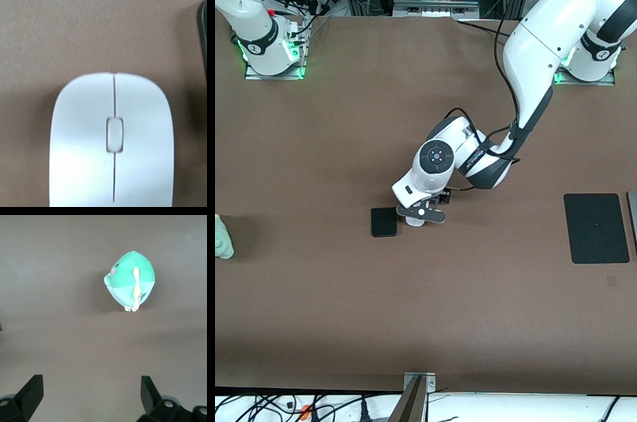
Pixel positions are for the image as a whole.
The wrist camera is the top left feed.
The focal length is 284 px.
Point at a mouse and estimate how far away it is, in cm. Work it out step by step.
Position in the image: (110, 175)
Opposite edges: (49, 178), (173, 178)
Size in pixels = 173 - 49 = 124 px
Physical size ≈ 6.0 cm
Depth = focal length × physical size / size in pixels = 284 × 6.0 / 124 = 13.7 cm
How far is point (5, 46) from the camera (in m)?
0.134
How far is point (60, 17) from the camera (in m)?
0.134
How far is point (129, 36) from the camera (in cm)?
14.0
